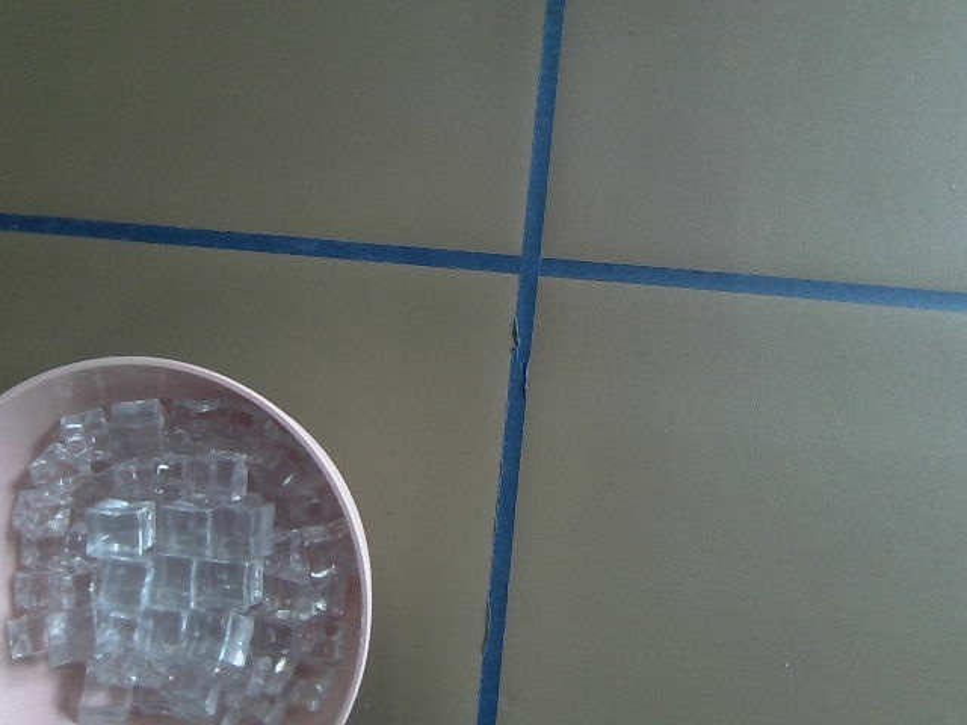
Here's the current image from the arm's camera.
To set a sponge in the same half of the image as the ice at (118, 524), should the robot put it in the right or left half?
A: right
B: left
Answer: B
To group a napkin with the ice, which side of the photo, right or left, should it be placed on?
A: right
B: left
Answer: B
Which side edge of the image, right or left, would the large round pink bowl at (38, 694) reach first if pushed sideways along the shortest route out?
A: left
B: right
Answer: A
